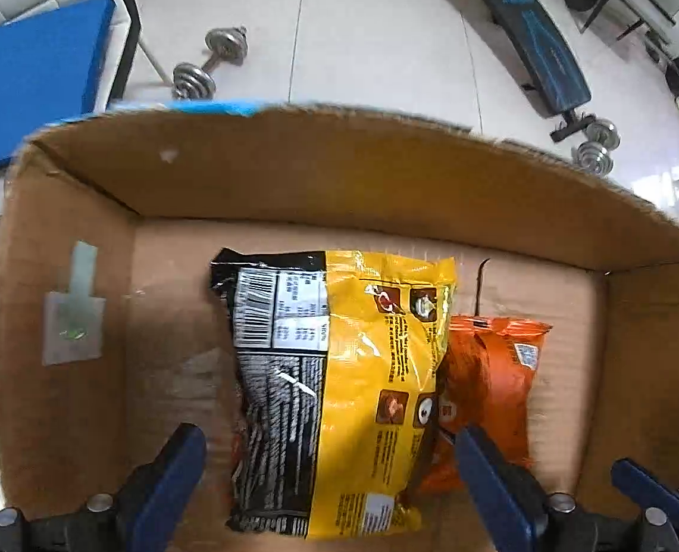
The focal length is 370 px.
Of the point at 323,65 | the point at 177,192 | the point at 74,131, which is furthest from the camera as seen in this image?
the point at 323,65

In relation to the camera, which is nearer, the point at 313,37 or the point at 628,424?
the point at 628,424

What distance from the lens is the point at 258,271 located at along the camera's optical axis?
156mm

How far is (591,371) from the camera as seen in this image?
0.210 m

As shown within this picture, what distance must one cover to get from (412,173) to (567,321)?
16.4cm

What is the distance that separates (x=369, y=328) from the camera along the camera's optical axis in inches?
6.13

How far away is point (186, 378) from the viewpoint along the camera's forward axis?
0.180m

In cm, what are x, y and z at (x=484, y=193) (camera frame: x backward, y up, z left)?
(-13.5, 3.4, -5.7)

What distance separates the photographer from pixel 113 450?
0.156m

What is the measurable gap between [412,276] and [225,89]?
101.0cm

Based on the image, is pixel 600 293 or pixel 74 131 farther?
pixel 600 293

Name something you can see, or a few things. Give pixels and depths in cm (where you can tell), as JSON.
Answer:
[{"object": "paper label", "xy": [74, 315], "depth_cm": 13.0}, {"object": "orange snack bag", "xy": [490, 393], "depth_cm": 16.3}, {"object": "weight bench", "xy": [523, 12]}, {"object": "open cardboard box", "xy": [362, 172], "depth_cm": 13.0}]

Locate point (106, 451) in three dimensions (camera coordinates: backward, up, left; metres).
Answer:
(-0.149, -0.089, 0.125)

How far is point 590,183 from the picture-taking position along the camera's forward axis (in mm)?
106

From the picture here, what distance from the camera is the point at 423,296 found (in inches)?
6.63

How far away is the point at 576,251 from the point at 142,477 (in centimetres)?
23.0

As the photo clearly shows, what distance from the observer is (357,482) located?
150 millimetres

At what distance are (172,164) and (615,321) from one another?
0.919ft
